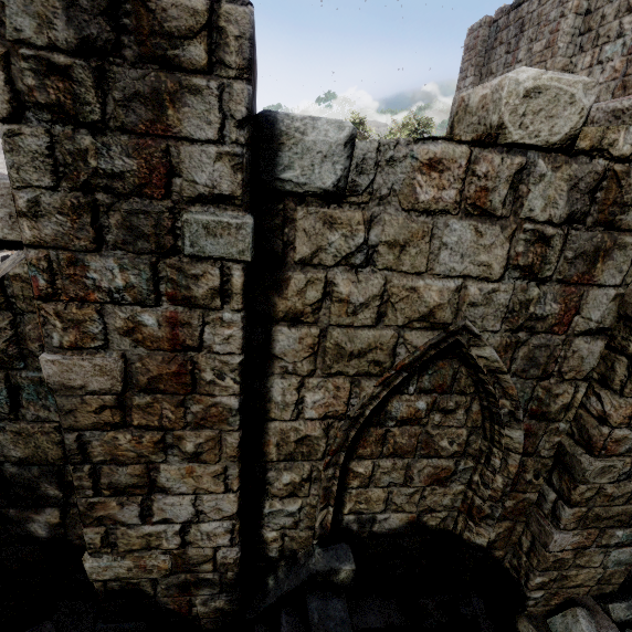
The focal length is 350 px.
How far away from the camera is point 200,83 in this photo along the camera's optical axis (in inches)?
75.0

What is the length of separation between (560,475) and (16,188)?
5.21m

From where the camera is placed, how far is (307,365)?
3008 millimetres

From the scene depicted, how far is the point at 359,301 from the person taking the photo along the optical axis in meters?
2.87

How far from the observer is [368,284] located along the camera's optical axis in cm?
283

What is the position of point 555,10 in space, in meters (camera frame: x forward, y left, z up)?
(11.06, -7.13, 9.10)

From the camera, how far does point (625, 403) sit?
3220 millimetres

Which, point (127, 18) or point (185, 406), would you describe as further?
point (185, 406)

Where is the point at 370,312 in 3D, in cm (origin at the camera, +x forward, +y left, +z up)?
(292, -45, 3)

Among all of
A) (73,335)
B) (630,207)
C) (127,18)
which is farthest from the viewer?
(630,207)

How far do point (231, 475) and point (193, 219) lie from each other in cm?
205

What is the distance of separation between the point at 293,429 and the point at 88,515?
1809mm

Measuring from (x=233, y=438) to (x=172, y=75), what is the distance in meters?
2.39

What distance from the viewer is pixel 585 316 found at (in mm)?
3242

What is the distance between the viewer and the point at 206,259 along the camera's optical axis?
7.30 feet

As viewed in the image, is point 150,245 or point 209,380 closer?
point 150,245

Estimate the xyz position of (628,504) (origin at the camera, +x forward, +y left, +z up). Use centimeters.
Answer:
(375, -329, -199)

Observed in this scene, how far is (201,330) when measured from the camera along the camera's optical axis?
7.85ft

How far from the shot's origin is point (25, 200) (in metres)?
1.96

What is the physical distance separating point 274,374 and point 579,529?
375cm

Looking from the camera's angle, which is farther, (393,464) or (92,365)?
(393,464)

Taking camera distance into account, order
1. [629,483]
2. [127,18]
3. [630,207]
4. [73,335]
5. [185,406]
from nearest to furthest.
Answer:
[127,18] → [73,335] → [185,406] → [630,207] → [629,483]

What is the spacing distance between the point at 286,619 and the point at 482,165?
447 cm
